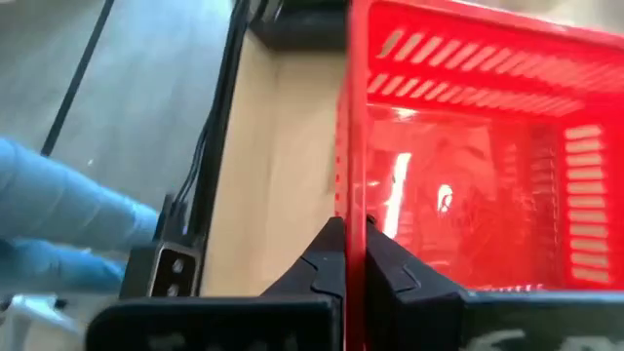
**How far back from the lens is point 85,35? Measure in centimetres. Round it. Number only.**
188

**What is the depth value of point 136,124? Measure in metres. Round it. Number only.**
1.47

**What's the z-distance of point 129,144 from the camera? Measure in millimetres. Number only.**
1432

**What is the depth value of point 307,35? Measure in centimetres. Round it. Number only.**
31

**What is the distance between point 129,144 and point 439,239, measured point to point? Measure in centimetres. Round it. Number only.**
157

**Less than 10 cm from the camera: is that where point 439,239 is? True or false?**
false

